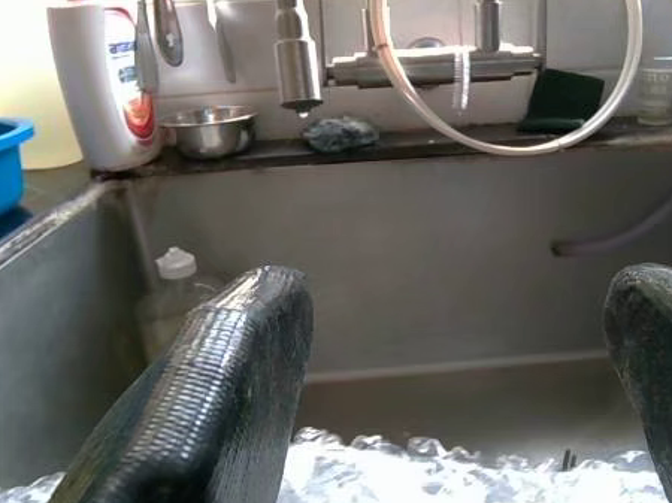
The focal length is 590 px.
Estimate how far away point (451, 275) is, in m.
0.567
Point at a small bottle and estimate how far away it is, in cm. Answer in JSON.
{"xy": [184, 288], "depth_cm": 49.5}
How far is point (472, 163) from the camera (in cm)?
52.8
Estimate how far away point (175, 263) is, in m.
0.486
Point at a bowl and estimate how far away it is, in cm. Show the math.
Pixel: (211, 132)
Edges: (173, 132), (253, 132)
Size in pixels = 253 − 173 = 80 px
Physical size ≈ 6.7 cm
Depth = focal length × physical size ÷ size in pixels = 590 × 6.7 ÷ 80 = 49.4 cm
